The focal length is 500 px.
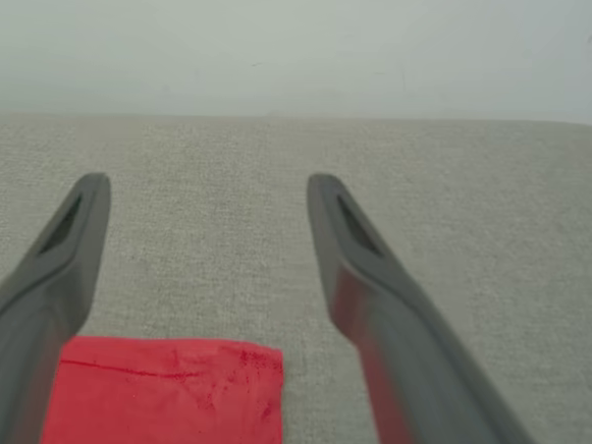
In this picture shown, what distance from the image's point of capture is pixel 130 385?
223 millimetres

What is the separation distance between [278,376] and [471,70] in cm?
46.2

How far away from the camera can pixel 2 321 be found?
0.067 m

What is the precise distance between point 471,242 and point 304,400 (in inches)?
5.69

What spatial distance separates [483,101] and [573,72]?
93 mm

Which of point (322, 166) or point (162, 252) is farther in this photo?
point (322, 166)

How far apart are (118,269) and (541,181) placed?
0.287 metres

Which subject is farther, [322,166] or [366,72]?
[366,72]

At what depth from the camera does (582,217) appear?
34.4cm

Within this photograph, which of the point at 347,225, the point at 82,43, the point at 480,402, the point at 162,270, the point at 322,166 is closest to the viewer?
the point at 480,402

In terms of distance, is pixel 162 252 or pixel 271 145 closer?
pixel 162 252

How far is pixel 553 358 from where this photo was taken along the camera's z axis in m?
0.262

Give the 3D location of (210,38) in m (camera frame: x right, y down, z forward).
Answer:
(-0.094, -0.206, 0.533)

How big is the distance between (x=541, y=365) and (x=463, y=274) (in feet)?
0.186

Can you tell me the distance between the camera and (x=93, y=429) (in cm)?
20.7

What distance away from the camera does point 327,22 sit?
20.82 inches

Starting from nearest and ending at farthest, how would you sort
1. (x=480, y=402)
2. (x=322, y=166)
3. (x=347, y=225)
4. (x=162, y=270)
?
1. (x=480, y=402)
2. (x=347, y=225)
3. (x=162, y=270)
4. (x=322, y=166)

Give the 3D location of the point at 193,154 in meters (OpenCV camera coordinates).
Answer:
(-0.078, -0.052, 0.371)

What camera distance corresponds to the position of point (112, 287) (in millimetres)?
263

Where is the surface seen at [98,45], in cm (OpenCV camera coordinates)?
(-22.6, -20.4, 52.9)

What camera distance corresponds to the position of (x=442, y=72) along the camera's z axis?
574 millimetres

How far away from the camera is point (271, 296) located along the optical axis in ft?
0.884
